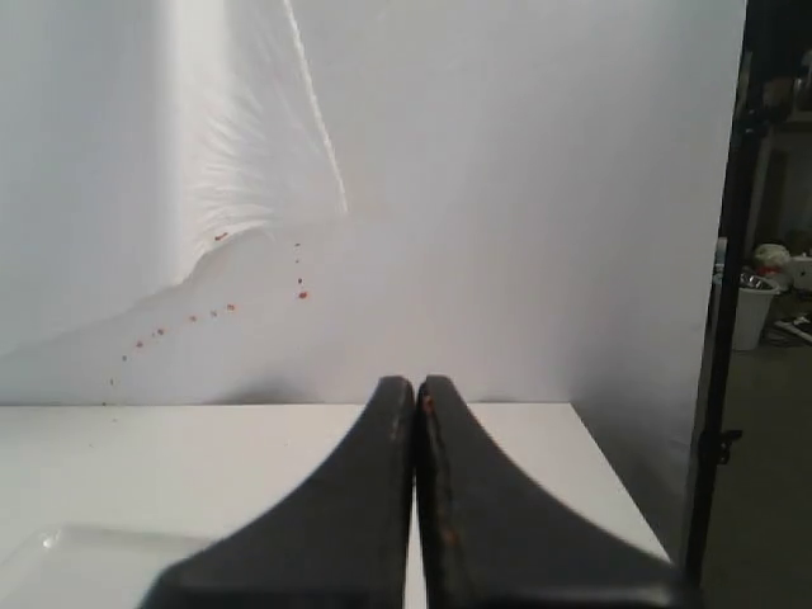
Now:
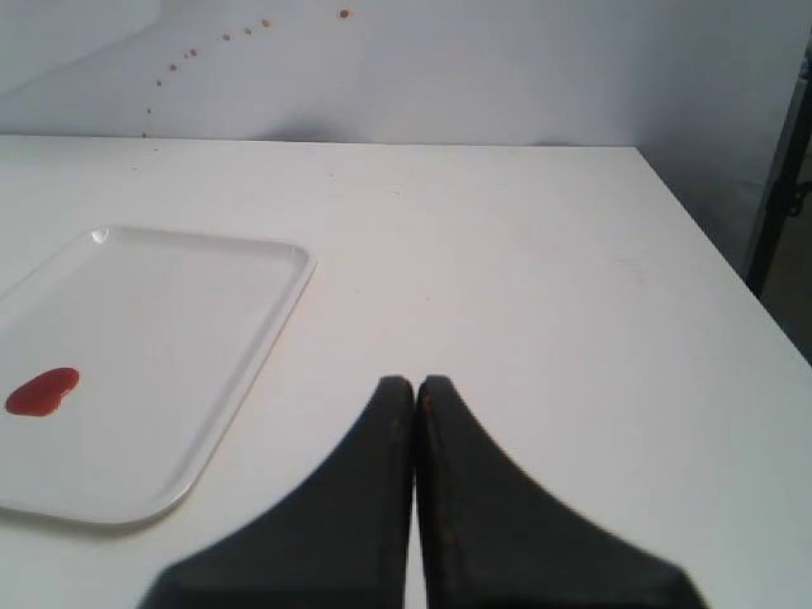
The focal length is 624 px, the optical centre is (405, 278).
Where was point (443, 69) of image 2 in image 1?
[391, 339]
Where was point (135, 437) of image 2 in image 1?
out of view
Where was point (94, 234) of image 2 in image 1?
[44, 540]
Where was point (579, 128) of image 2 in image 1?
[517, 388]
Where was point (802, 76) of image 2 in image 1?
[706, 345]
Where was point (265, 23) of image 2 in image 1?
[231, 307]
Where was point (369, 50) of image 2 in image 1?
[324, 324]
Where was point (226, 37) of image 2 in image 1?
[193, 318]
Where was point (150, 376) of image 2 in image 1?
out of view
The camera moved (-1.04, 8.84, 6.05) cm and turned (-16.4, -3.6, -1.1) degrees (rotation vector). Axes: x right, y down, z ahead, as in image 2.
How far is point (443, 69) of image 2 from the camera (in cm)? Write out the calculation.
In image 1: (391, 339)
Lens distortion: small
Without the rotation = (391, 339) rotated by (16.4, 3.6, 1.1) degrees = (431, 159)
Parallax in y = 159 - 69 = 90 px
Pixels from centre = 159 - 278 = -119 px
Depth = (focal length × move down - pixels from centre × move ahead) / parallax = (624 × 8.84 - (-119) × 6.05) / 90 = (5516.16 - (-719.95)) / 90 = 6236.11 / 90 = 69.3 cm
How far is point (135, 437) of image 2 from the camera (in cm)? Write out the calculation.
In image 1: out of view, so can't triangulate
Depth by eye ≈ 35.2 cm
